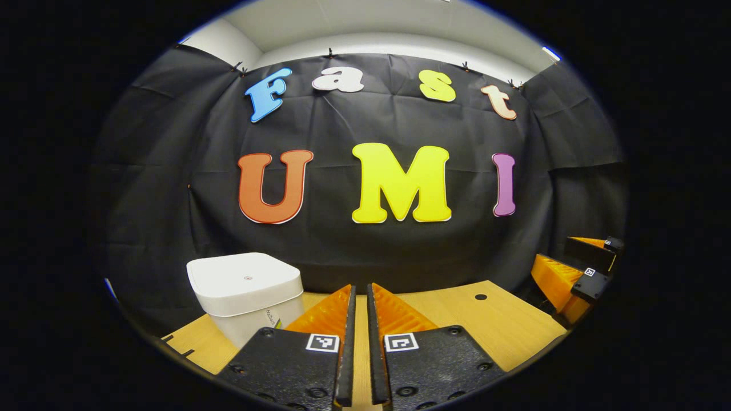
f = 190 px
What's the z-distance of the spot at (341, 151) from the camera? 59.2 cm.
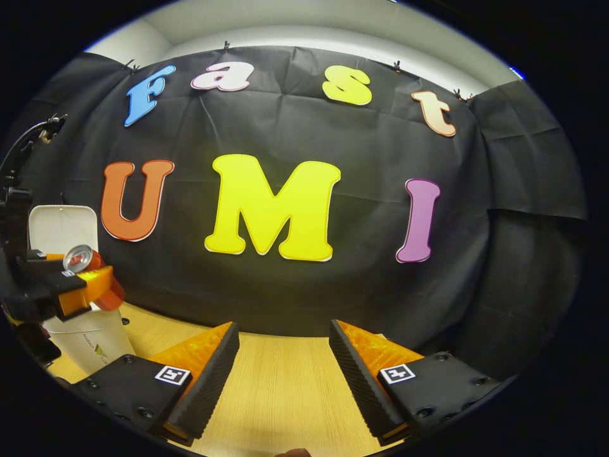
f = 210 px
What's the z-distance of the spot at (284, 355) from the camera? 52.7 cm.
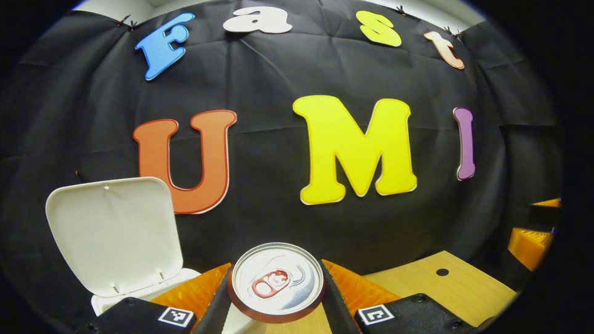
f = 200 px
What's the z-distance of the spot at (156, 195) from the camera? 21.4 cm.
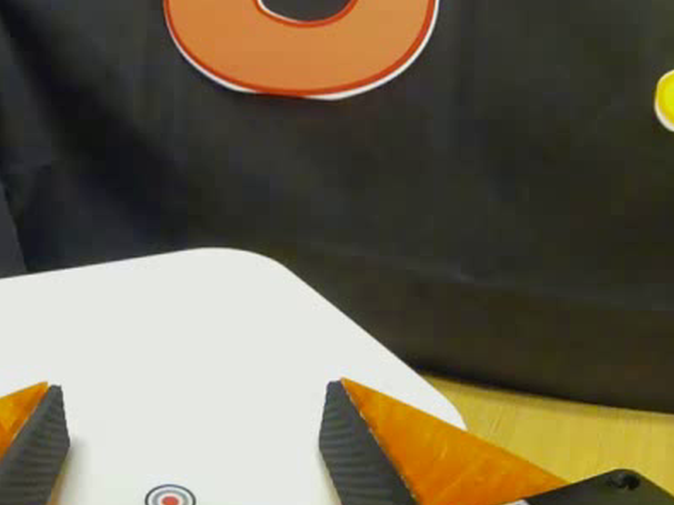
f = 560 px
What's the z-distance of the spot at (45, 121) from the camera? 59.6 cm.
